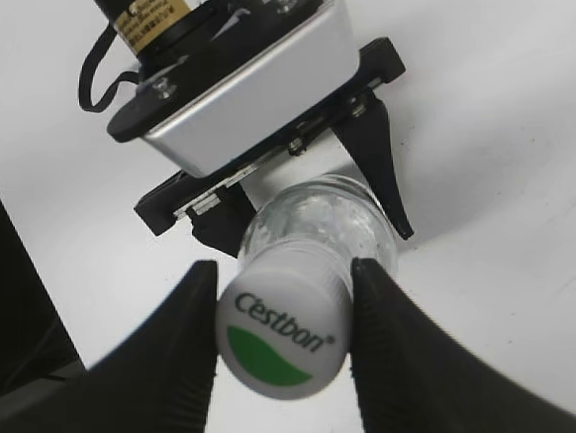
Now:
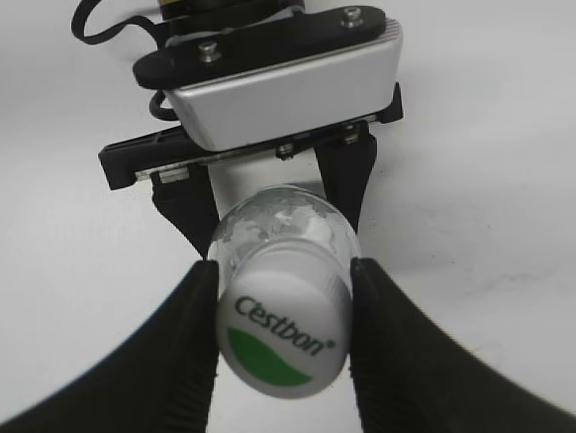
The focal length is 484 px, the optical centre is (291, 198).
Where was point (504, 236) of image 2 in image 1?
[571, 147]
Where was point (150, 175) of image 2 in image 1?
[186, 211]
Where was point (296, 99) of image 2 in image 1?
[260, 101]
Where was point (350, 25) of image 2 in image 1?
[286, 9]
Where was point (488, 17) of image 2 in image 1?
out of view
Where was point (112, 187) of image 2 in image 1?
[156, 233]
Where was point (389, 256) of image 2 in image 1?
[452, 208]
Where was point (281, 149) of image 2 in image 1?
[292, 146]
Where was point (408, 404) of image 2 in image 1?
on the gripper
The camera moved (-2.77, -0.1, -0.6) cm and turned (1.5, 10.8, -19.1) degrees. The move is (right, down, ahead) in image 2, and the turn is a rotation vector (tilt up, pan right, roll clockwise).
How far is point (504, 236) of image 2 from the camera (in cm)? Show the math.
In image 1: (571, 147)
Lens distortion: small
With the camera's turn undone = (571, 147) rotated by (-1.5, -10.8, 19.1) degrees = (460, 235)
Disparity in x = 460 - 504 = -44 px
Pixels from centre = 460 - 291 = 169 px
Depth = (focal length · move right - pixels from centre · move ahead) / disparity = (484 · (-2.77) - 169 · (-0.6)) / (-44) = (-1340.68 - (-101.4)) / (-44) = -1239.28 / (-44) = 28.2 cm
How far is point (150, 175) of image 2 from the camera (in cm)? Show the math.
In image 1: (186, 211)
Lens distortion: small
With the camera's turn undone = (186, 211) rotated by (-1.5, -10.8, 19.1) degrees = (86, 172)
Disparity in x = 86 - 150 = -64 px
Pixels from centre = 86 - 291 = -205 px
Depth = (focal length · move right - pixels from centre · move ahead) / disparity = (484 · (-2.77) - (-205) · (-0.6)) / (-64) = (-1340.68 - 123) / (-64) = -1463.68 / (-64) = 22.9 cm
